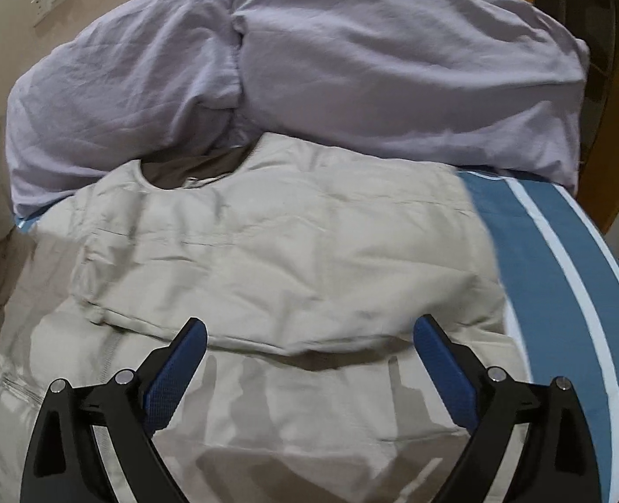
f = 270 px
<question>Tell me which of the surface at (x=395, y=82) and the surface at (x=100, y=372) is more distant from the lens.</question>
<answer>The surface at (x=395, y=82), by depth.</answer>
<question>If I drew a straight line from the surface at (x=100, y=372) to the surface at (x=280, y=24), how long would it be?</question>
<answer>Estimated: 37.2 cm.</answer>
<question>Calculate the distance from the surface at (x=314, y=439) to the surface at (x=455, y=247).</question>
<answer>My estimate is 13.2 cm.</answer>
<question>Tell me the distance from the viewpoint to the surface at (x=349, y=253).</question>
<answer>14.2 cm, roughly.</answer>
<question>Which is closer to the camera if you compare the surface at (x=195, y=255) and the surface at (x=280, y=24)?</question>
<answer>The closer one is the surface at (x=195, y=255).</answer>
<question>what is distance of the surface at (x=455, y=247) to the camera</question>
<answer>Approximately 14.8 cm.</answer>
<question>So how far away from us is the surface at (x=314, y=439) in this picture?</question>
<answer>Close to 10.6 cm.</answer>
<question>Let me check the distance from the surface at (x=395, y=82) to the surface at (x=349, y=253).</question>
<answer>Roughly 23.0 cm.</answer>
